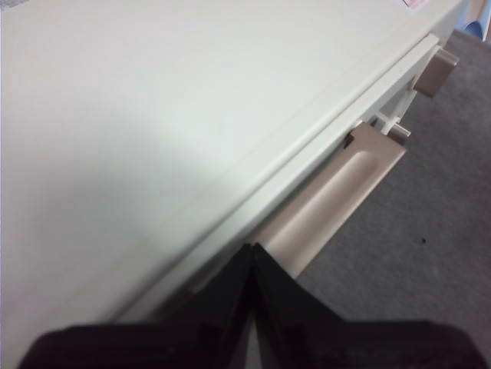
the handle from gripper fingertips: 2 inches.
